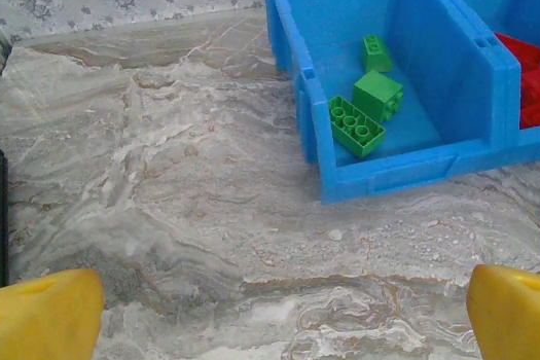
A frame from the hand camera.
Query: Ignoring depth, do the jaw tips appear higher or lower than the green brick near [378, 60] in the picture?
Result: lower
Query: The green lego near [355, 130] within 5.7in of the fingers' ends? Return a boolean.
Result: false
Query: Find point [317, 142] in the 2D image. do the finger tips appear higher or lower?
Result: lower
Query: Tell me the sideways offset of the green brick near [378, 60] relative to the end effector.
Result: 4.2in right
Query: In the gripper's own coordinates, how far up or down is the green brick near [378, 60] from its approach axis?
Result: 1.7in down
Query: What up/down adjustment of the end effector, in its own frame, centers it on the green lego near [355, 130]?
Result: 3.3in down
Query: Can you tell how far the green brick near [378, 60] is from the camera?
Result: about 17.8in
